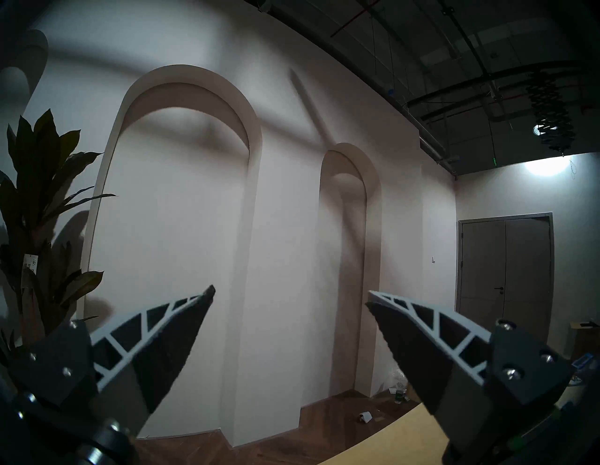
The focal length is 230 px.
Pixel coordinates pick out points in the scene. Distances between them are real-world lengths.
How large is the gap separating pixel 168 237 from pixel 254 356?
840 millimetres

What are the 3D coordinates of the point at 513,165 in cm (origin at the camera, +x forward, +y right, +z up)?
(318.9, 372.4, 110.9)

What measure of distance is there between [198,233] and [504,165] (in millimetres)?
4851

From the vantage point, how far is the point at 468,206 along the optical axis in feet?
12.423

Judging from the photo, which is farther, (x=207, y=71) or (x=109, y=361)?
(x=207, y=71)

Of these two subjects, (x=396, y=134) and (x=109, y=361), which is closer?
(x=109, y=361)

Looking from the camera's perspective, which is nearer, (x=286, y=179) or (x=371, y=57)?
(x=286, y=179)

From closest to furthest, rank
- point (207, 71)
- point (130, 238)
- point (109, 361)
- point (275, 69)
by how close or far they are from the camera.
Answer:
1. point (109, 361)
2. point (130, 238)
3. point (207, 71)
4. point (275, 69)

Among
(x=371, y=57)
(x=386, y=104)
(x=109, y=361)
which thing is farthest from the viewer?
(x=371, y=57)

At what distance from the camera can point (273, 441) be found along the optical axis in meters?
1.228

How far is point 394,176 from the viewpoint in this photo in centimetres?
232.9

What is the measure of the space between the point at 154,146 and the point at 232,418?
163.4 cm

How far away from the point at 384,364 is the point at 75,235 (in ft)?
8.106

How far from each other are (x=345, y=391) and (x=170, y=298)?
1.787 metres

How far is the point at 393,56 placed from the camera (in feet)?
11.424

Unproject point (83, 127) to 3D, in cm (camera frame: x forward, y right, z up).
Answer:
(84.7, -96.0, 47.1)

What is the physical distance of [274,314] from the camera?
54.29 inches

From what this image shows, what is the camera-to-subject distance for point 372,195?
224.8 cm

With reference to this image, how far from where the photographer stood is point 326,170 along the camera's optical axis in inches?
79.56

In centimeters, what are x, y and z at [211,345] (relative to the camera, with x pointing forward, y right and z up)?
(132.4, -50.1, -70.1)

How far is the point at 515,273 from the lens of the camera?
2936mm

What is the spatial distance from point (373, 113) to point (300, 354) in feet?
7.469

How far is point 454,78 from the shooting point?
3.592 meters
